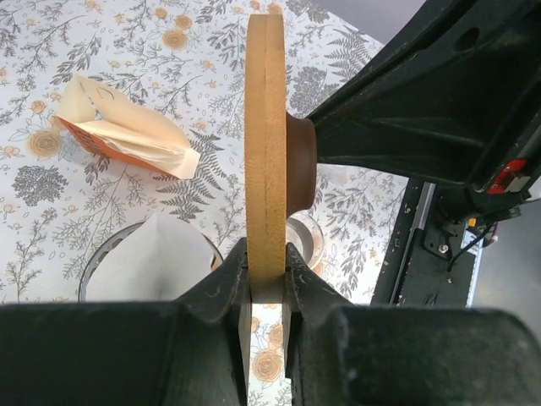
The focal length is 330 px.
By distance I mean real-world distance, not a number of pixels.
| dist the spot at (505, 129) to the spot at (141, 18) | 59.1 centimetres |
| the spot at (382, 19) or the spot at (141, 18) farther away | the spot at (382, 19) |
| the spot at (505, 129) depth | 12.2 centimetres |
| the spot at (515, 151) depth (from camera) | 12.5 centimetres |
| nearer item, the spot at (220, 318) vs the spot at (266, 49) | the spot at (220, 318) |
